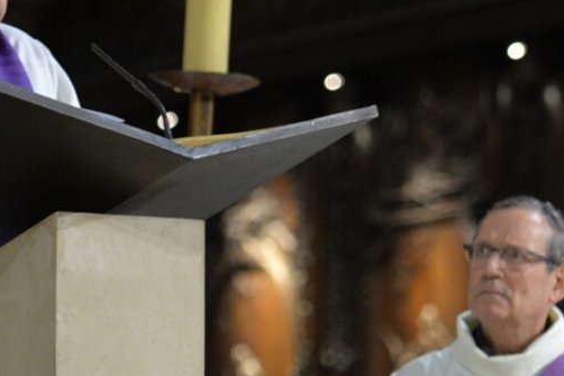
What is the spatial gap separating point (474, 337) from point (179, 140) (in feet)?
12.5

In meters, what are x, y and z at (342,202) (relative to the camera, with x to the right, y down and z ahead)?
(0.30, 0.07, 24.16)

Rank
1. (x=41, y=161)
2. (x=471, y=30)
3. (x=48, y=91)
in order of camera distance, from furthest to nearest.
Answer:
(x=471, y=30)
(x=48, y=91)
(x=41, y=161)

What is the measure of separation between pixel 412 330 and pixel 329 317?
109cm

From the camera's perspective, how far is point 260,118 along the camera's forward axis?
25.3 m

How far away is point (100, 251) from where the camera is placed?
6430 millimetres

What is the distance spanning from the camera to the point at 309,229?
24.4m

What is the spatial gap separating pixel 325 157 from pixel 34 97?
18.2 m

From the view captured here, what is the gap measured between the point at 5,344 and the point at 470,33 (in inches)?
620

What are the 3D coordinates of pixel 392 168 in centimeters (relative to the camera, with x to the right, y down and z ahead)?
(55, -9, 2360)

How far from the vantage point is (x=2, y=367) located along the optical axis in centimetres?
663

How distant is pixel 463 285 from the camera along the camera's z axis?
73.8 ft

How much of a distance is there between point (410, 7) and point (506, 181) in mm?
1065

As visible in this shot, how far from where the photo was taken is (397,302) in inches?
918

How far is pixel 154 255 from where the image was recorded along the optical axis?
21.5 feet

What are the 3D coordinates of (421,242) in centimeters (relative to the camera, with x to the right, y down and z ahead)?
(68, 27, 2317)

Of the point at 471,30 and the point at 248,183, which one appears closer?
the point at 248,183

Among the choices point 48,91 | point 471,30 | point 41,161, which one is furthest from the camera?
point 471,30

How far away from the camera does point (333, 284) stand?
2407 centimetres

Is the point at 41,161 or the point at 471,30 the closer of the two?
the point at 41,161

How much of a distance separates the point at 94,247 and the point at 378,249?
17.2 metres

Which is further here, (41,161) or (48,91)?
(48,91)

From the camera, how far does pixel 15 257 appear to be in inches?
260
